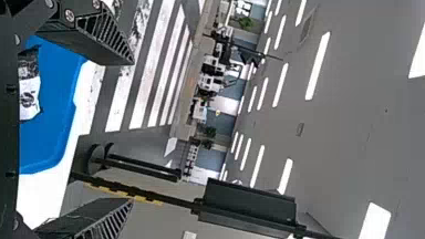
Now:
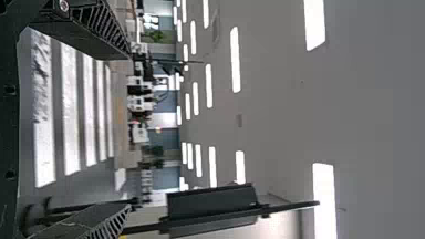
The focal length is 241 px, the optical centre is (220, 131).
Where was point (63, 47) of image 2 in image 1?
[160, 14]
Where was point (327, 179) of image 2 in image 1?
[379, 225]
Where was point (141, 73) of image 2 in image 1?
[218, 55]
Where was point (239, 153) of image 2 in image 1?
[289, 162]
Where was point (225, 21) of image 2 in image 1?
[319, 23]
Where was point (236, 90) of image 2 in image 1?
[307, 97]
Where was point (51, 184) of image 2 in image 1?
[115, 132]
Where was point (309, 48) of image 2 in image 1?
[411, 75]
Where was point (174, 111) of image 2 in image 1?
[238, 99]
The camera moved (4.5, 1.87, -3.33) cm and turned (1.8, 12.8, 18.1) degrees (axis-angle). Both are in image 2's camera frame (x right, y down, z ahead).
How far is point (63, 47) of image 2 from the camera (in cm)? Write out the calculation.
Same point in image 1: (160, 14)
Lens distortion: small
With the camera's turn undone = (160, 14) rotated by (-1.8, -12.8, -18.1) degrees = (64, 47)
Parallax in x = 64 − 63 = 1 px, too small to triangulate
Depth ≈ 301.1 cm
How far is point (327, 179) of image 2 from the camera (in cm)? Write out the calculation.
Same point in image 1: (379, 225)
Lens distortion: small
With the camera's turn undone = (379, 225) rotated by (-1.8, -12.8, -18.1) degrees = (331, 181)
Parallax in x = 331 − 327 = 4 px, too small to triangulate
Depth ≈ 228.2 cm
